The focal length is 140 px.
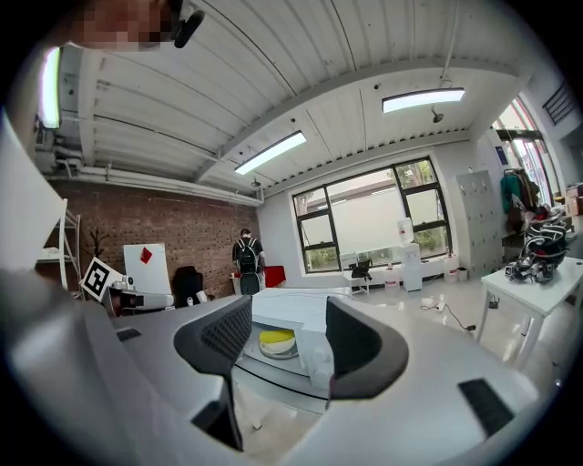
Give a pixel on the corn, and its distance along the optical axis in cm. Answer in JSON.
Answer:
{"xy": [275, 339], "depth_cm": 51.6}

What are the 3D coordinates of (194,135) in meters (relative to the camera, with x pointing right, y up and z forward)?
(-1.366, 1.369, 1.468)

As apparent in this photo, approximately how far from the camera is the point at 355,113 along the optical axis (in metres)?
1.522

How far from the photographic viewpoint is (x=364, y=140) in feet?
7.112

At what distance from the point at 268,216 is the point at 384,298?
133.64 inches

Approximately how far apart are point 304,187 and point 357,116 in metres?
2.074

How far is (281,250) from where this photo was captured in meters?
3.702

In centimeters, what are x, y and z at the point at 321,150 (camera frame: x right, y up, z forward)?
(58.5, 159.6, 244.0)

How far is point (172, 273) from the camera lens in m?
1.895

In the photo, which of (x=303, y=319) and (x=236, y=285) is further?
(x=236, y=285)

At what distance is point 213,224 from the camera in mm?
2839

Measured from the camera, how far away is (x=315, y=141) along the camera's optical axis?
215.5 centimetres

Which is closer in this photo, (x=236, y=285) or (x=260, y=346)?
(x=260, y=346)

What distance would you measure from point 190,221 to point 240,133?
6.267 feet

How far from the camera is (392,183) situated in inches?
102.31

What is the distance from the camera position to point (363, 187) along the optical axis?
2.940 meters

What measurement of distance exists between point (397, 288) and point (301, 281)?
2202 mm
